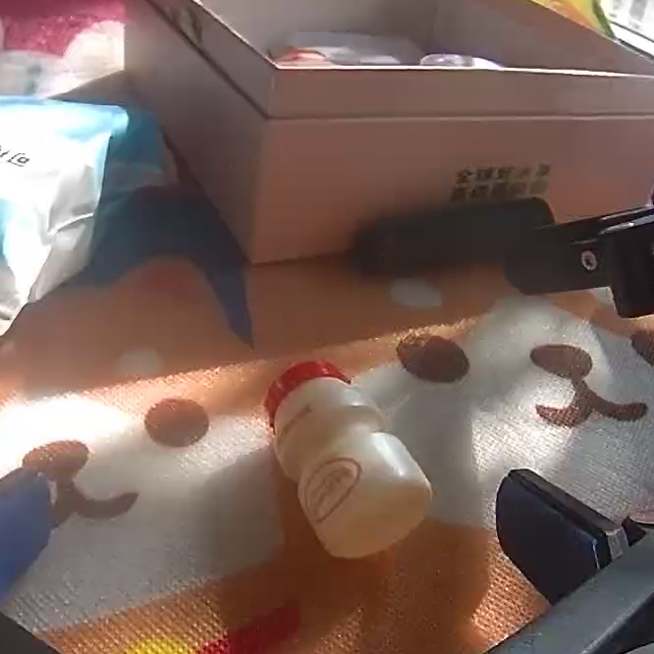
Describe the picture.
A small cream-coloured bottle with a red cap lies on a mat with cartoon animal faces, between the gripper's jaws, with an open box and a blue and white package behind it.
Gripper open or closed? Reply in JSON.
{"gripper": "open"}
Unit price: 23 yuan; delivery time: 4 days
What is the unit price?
23 yuan
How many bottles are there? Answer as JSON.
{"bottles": 1}
I need the width of the small yoghurt bottle seen at (x=348, y=470).
Something like 2.4 cm.
